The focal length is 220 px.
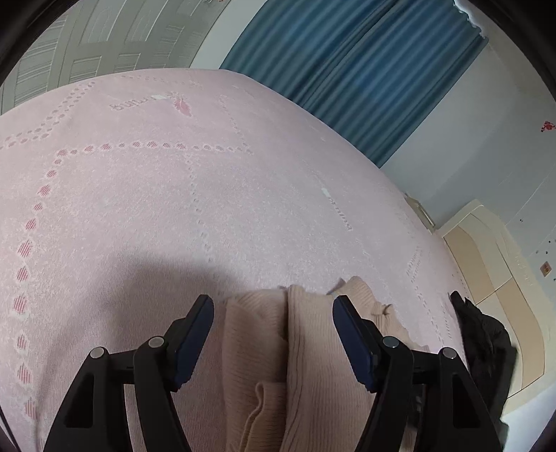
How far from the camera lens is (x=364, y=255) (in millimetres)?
397

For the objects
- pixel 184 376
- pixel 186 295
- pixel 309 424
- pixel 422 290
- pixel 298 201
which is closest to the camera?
pixel 184 376

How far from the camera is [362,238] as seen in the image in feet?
1.448

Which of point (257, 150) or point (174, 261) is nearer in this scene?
point (174, 261)

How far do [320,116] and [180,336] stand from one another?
2.131 m

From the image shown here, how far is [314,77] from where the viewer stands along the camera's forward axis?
64.09 inches

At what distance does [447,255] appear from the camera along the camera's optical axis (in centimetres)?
125.0

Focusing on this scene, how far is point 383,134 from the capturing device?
1829 millimetres

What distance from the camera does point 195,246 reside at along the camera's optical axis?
20.4 cm

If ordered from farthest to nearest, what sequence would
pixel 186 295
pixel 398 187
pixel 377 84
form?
pixel 398 187 → pixel 377 84 → pixel 186 295

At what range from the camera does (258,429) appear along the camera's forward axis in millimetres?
101

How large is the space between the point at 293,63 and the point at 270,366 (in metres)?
2.172

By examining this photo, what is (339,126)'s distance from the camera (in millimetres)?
1892

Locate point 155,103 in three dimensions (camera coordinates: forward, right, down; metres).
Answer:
(0.356, -0.253, -0.263)

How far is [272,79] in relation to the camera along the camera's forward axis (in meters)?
1.718

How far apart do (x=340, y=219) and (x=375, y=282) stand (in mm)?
147

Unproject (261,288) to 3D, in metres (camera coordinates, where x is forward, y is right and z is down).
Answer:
(0.216, -0.017, 0.063)

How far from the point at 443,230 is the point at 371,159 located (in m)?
1.002

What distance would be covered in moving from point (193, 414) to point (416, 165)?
8.182 ft

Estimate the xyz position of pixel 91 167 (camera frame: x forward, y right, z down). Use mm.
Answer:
(180, -218, -75)

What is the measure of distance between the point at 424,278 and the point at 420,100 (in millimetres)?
1909

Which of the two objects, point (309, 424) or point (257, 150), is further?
point (257, 150)

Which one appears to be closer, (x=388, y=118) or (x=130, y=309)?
(x=130, y=309)
